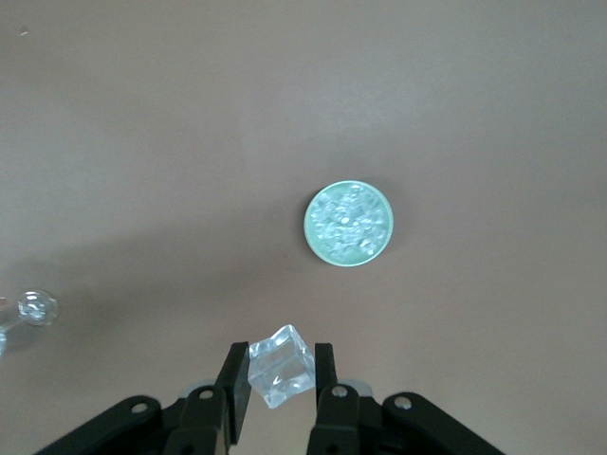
Q: Grasp planning: width of the bowl located at (310,230)? Report lengths in m.
A: 0.138
Q: camera to the bowl located at (310,230) distance pls
Report lengths in m.
A: 0.578
